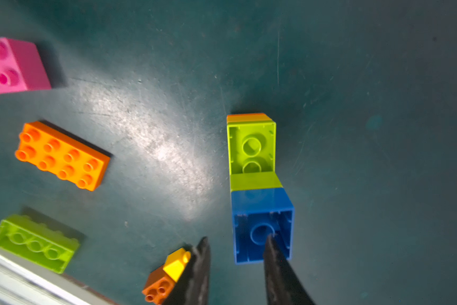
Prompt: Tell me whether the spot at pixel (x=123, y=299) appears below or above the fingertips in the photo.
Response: below

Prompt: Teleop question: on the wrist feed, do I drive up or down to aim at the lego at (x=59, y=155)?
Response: up

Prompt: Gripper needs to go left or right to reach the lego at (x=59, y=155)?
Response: left

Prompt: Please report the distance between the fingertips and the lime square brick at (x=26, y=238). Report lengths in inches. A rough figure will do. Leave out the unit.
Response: 9

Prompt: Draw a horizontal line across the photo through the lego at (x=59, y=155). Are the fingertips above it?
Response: no

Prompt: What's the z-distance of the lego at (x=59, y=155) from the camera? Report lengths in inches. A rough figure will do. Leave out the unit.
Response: 6

